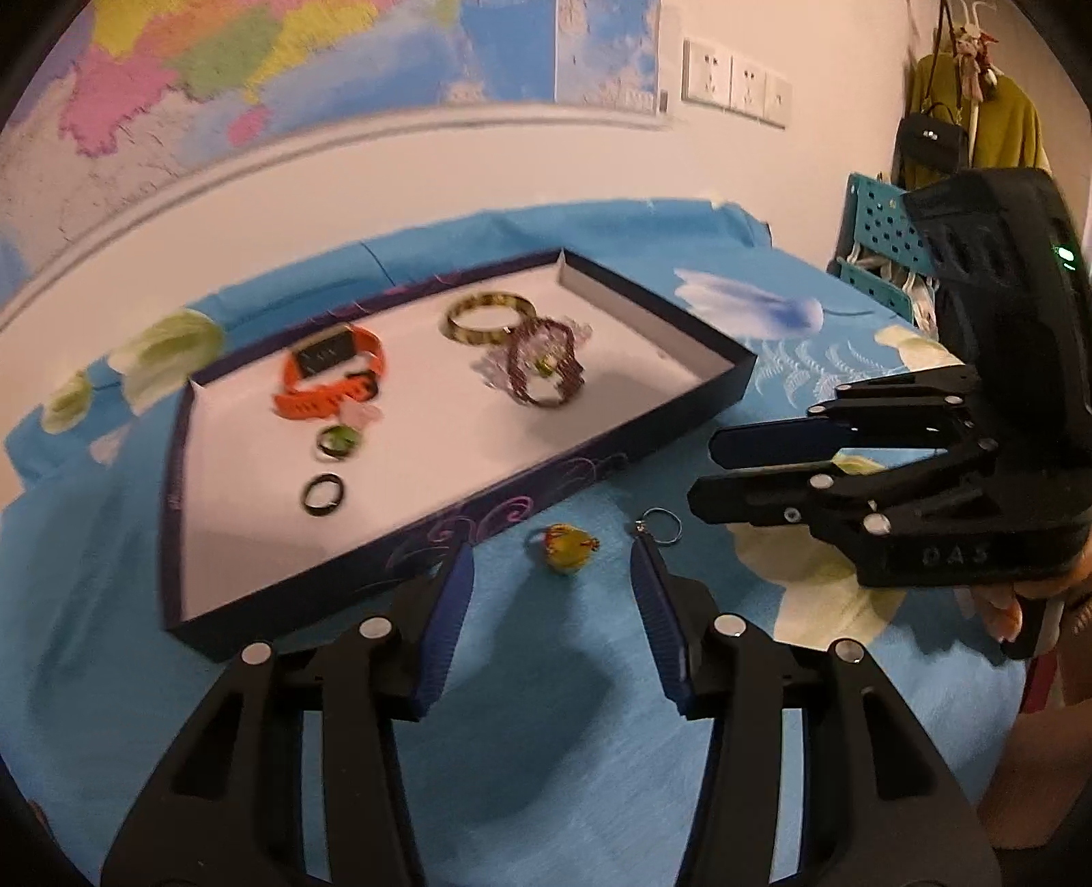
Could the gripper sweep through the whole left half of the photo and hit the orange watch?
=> yes
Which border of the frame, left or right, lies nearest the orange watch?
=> left
